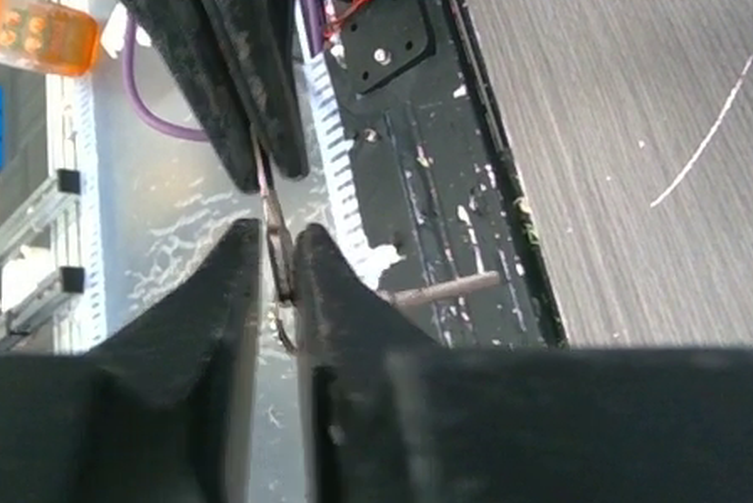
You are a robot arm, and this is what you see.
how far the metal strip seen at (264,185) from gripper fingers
0.010 m
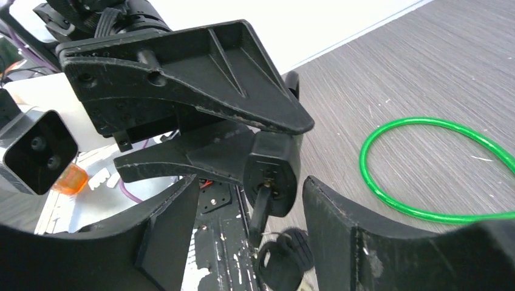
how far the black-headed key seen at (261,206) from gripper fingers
0.024 m
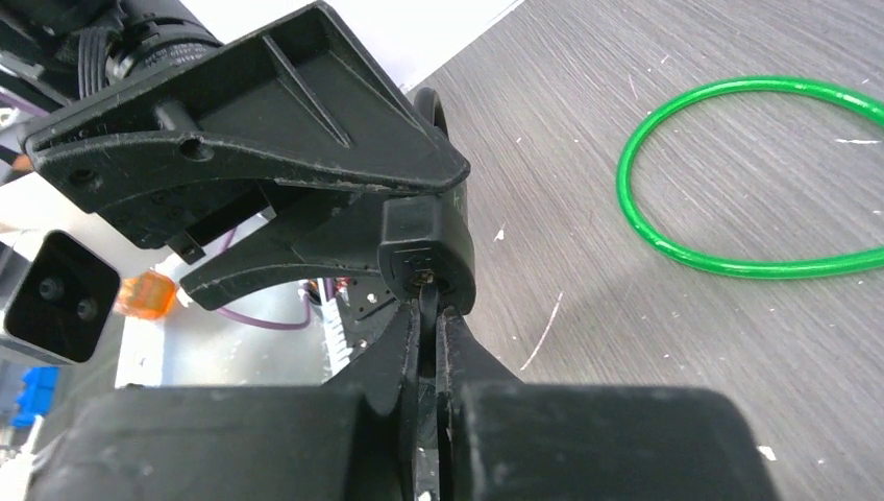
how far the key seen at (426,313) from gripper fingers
0.021 m
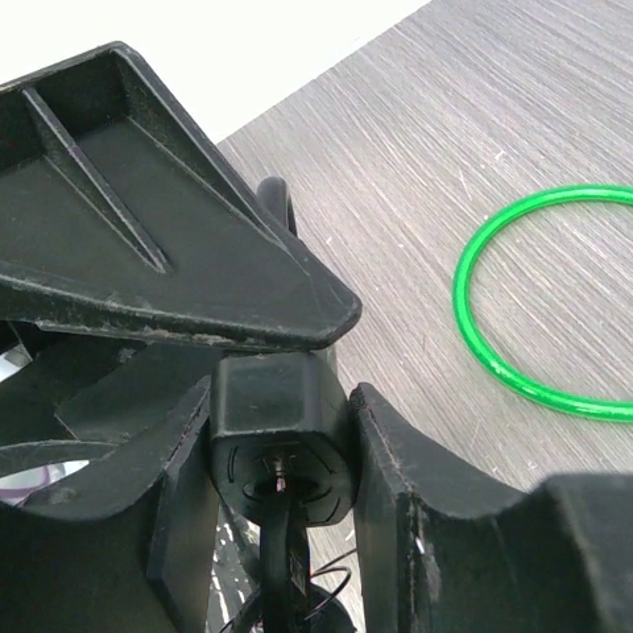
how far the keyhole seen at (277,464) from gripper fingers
0.045 m
